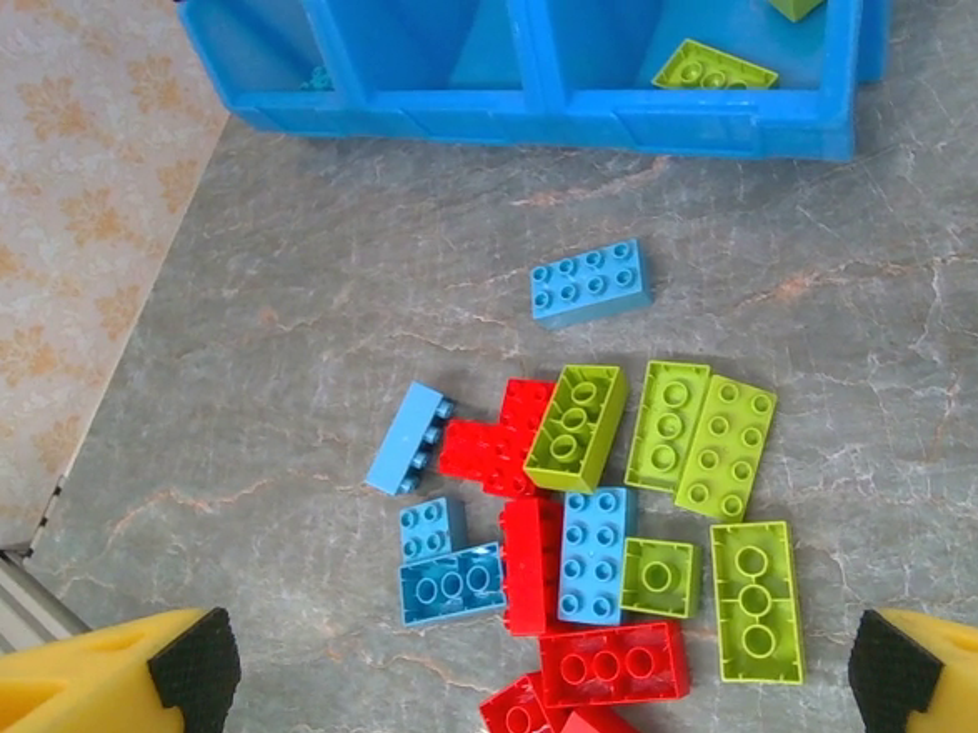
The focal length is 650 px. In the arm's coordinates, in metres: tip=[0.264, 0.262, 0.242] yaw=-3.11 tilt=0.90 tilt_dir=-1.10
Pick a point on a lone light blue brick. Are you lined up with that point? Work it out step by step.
Lone light blue brick: at (588, 279)
Going straight down, the gripper lands at: (780, 627)
Offset right in the image ≈ -0.076 m
Offset up in the image ≈ 0.177 m
Image right, in the arm's axes = (cos(yaw), sin(yaw)) = (cos(-3.11), sin(-3.11)) = (-1.000, -0.032)
Image up, in the arm's axes = (-sin(yaw), cos(yaw)) = (0.032, -1.000)
Move = offset right × image right + offset up × image up = -0.076 × (-1.000, -0.032) + 0.177 × (0.032, -1.000) = (0.082, -0.175) m
Goal = tip + move = (0.264, 0.262) + (0.082, -0.175) = (0.346, 0.087) m
Length of the move = √(0.082² + (-0.175)²) = 0.193 m
Lined up (within 0.02 m)? 0.193 ≥ 0.02, so no
